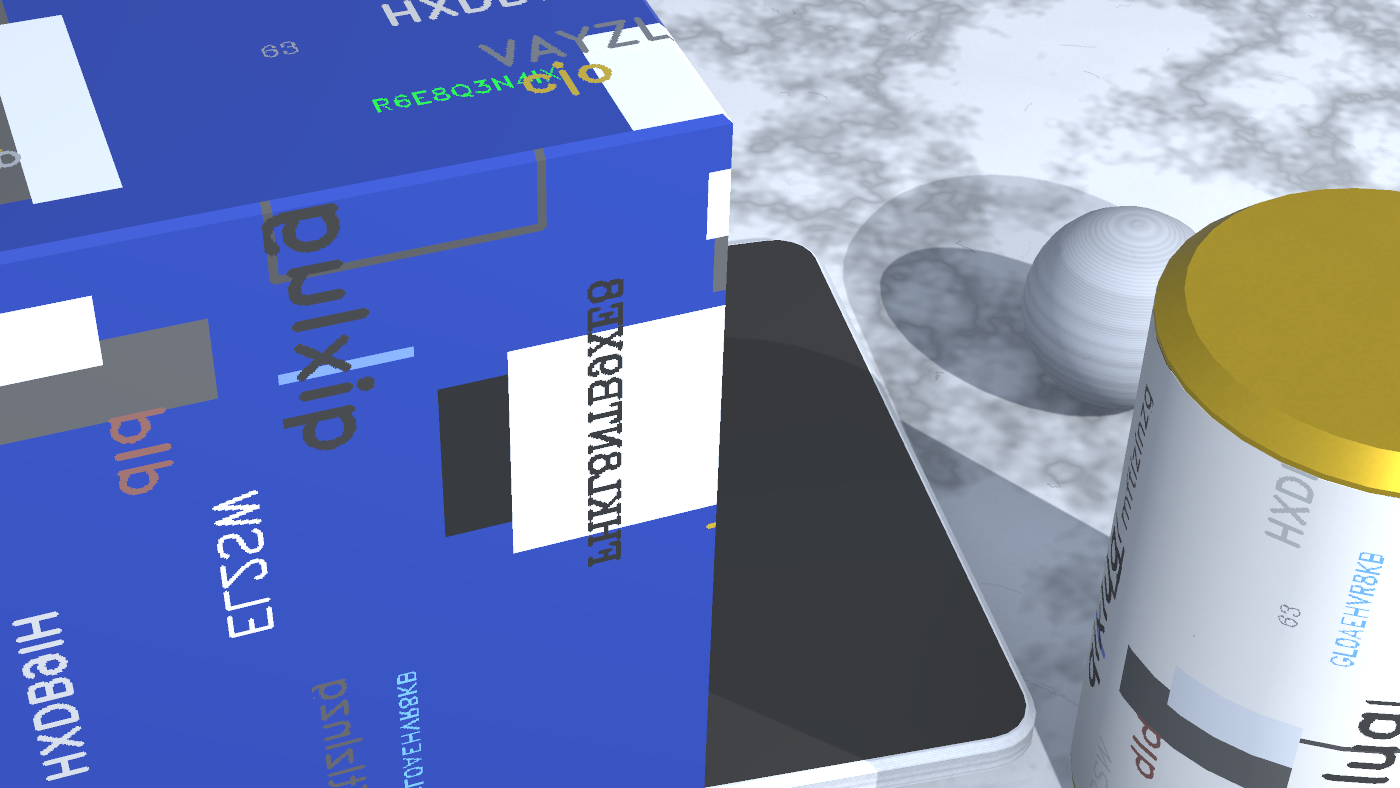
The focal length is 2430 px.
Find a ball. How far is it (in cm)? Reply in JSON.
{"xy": [1099, 300], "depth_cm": 49.1}
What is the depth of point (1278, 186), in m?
0.585
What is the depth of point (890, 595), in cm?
46.2
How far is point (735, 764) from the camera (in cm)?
42.8
